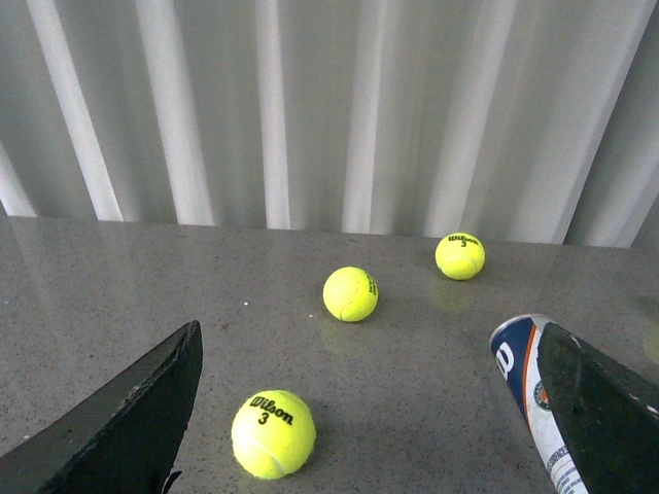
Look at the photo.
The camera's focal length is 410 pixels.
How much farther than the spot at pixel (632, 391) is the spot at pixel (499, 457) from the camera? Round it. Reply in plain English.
12 inches.

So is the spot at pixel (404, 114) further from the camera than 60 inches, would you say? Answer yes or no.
no

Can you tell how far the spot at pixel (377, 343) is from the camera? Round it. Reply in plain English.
About 19 inches.

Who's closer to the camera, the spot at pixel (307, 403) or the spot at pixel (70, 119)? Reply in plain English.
Pretty sure it's the spot at pixel (307, 403).

